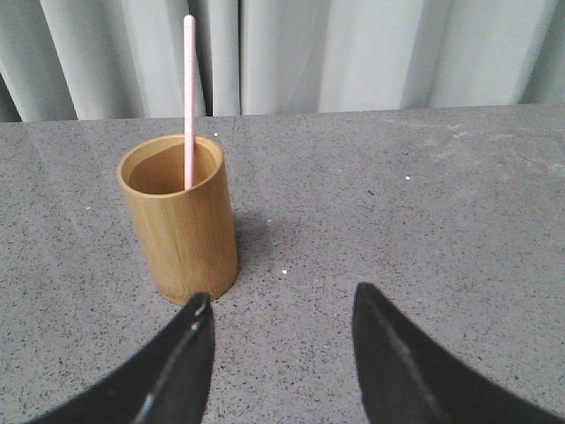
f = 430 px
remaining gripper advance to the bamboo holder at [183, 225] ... 7.6 in.
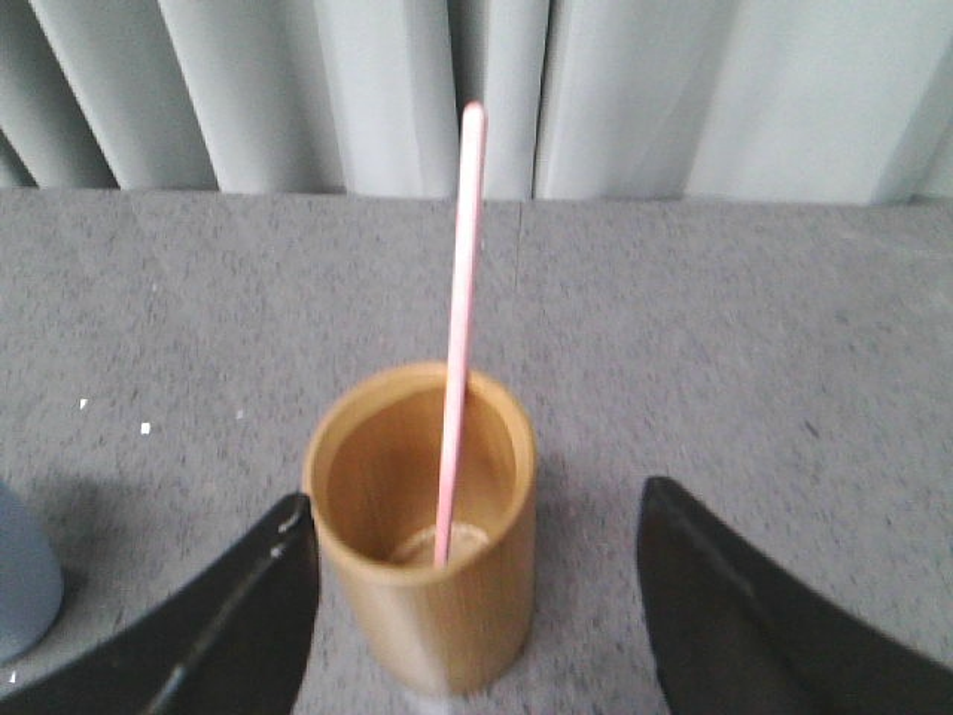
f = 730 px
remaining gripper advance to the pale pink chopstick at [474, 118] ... 6.2 in.
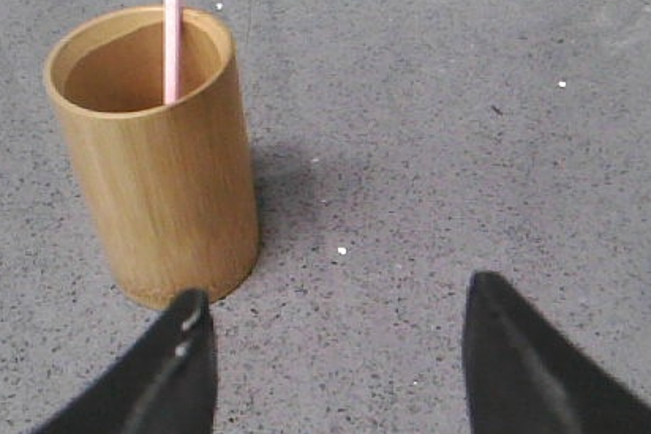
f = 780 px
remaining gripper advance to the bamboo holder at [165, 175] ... 7.7 in.
